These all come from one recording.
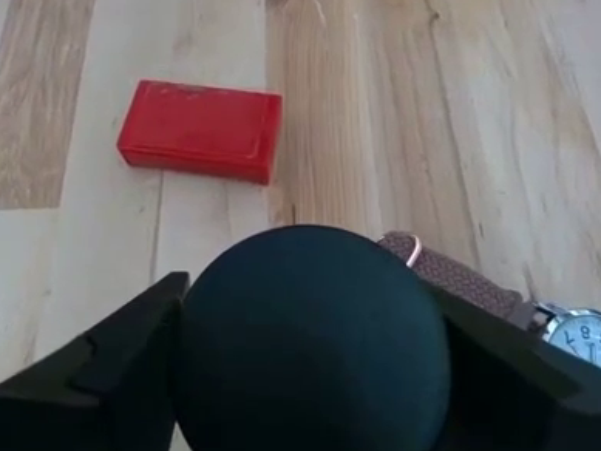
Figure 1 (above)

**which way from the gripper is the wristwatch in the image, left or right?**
right

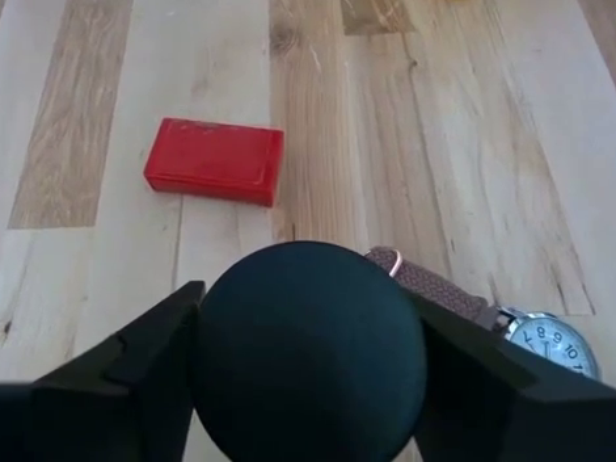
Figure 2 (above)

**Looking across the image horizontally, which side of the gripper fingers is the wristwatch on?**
right

